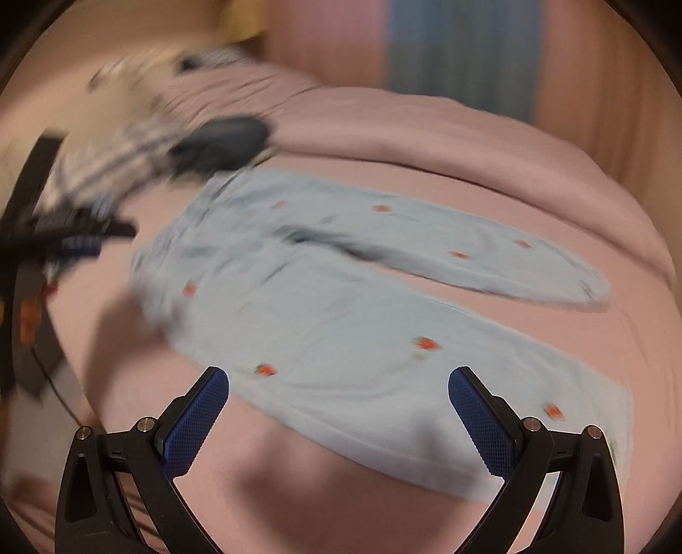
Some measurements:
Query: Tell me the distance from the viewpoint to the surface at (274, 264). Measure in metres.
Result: 0.315
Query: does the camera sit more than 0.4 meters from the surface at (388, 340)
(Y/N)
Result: N
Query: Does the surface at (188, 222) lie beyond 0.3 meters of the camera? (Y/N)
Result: Y
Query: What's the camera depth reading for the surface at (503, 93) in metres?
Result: 0.763
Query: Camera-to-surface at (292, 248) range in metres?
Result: 0.333
